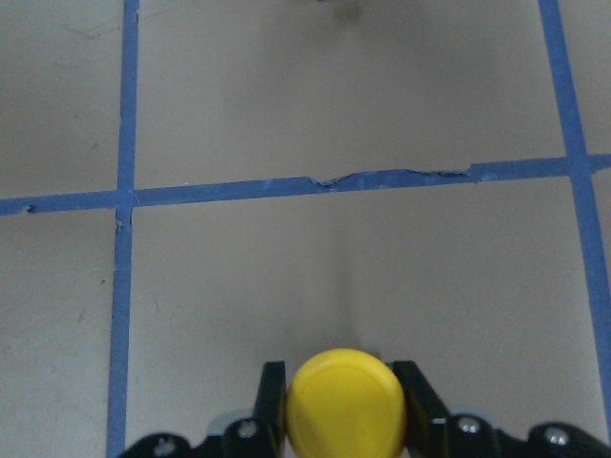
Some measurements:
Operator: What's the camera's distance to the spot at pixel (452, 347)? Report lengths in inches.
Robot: 8
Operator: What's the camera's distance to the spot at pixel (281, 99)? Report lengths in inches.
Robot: 10
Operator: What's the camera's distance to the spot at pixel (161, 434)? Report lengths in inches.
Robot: 4
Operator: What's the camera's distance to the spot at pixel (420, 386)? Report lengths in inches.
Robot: 5
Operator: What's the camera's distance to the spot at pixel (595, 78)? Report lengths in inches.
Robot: 9
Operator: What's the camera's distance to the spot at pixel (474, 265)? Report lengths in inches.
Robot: 9
